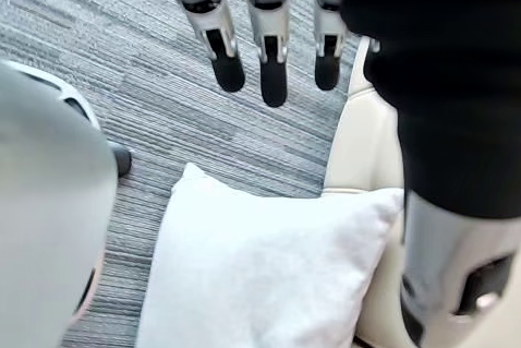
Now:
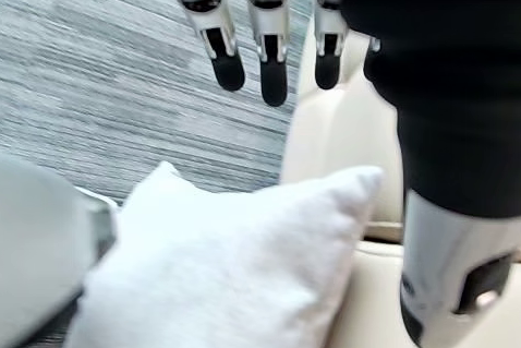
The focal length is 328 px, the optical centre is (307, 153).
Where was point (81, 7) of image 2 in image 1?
[145, 79]
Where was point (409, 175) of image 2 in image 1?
on the gripper
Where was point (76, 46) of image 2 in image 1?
[138, 117]
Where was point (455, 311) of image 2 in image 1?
on the gripper
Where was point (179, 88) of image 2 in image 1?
[221, 155]
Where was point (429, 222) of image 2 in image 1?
on the gripper
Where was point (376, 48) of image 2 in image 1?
on the gripper
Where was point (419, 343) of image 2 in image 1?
on the gripper
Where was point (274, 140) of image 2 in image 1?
hidden
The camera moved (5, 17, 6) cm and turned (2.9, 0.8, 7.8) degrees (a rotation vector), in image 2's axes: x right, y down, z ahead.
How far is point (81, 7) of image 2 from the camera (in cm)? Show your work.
In image 1: (145, 79)
Lens distortion: small
Corrected for the turn = (145, 79) rotated by (-2.9, -0.8, -7.8) degrees = (133, 119)
Disparity in y = 119 - 7 = 112 px
Pixels from centre = 119 - 153 = -34 px
Depth = (focal length * move down - pixels from centre * move ahead) / disparity = (328 * 17 - (-34) * 6) / 112 = (5576 - (-204)) / 112 = 5780 / 112 = 51.6 cm
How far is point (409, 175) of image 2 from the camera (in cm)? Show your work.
In image 1: it moves with the camera, so can't triangulate
Depth by eye ~ 6.9 cm
